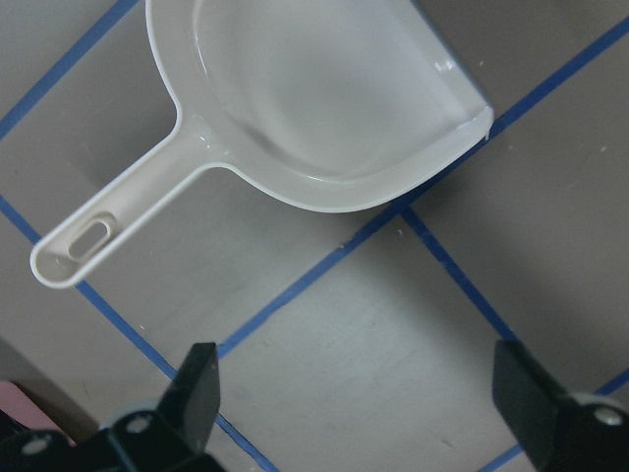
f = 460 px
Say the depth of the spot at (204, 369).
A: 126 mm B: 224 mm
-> A
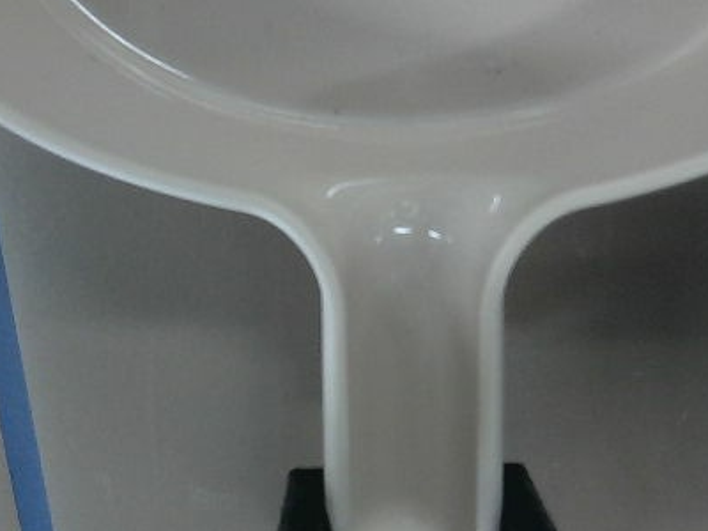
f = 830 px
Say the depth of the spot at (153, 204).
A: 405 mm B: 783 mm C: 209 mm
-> C
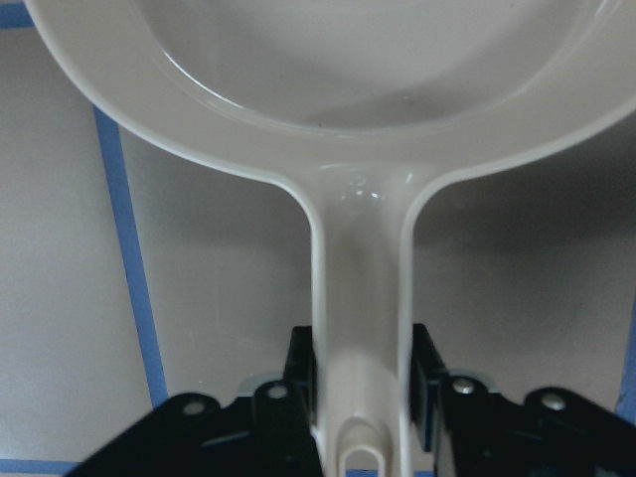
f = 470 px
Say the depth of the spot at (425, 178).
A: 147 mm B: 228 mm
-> A
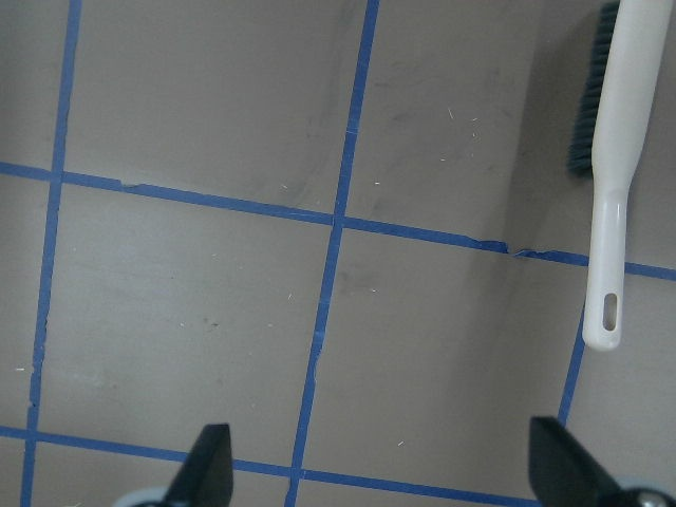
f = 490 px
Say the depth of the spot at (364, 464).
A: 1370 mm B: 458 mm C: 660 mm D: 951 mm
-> B
